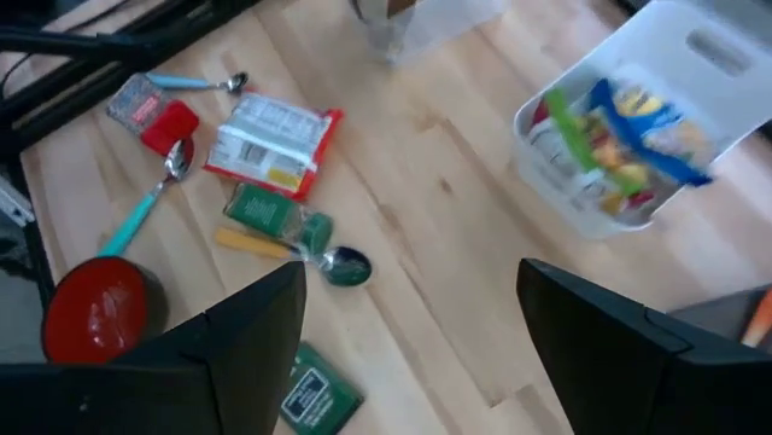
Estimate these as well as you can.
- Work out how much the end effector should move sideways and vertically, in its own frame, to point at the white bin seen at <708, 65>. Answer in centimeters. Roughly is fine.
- It's 29 centimeters right and 6 centimeters up in the gripper's frame.
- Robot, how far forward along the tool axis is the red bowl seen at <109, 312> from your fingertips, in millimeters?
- Something like 241 millimeters.
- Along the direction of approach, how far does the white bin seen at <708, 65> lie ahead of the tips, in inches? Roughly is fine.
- That'd be 11 inches.
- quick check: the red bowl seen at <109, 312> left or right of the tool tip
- Going by the photo, left.
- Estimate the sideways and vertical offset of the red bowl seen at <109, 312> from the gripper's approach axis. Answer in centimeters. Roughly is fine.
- To center the red bowl seen at <109, 312> on the tool axis, the gripper moves 29 centimeters left and 18 centimeters down.
